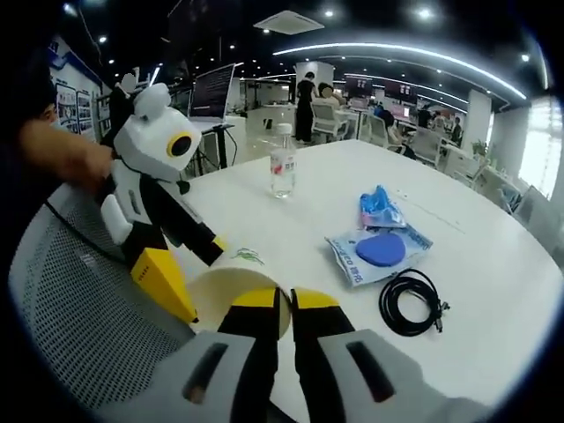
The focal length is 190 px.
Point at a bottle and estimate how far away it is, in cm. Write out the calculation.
Position in the image: (283, 156)
Endpoints: (270, 160), (294, 160)
Size in the image = 294 − 270 = 24 px
True size ≈ 5.3 cm
Depth = focal length × true size ÷ size in the image = 190 × 5.3 ÷ 24 = 42.0 cm
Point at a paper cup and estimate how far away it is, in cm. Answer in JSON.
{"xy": [241, 270], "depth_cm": 11.1}
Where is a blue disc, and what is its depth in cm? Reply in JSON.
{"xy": [382, 250], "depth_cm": 29.4}
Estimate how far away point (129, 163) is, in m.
0.108
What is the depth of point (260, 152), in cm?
317.1
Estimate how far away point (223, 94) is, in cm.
58.4
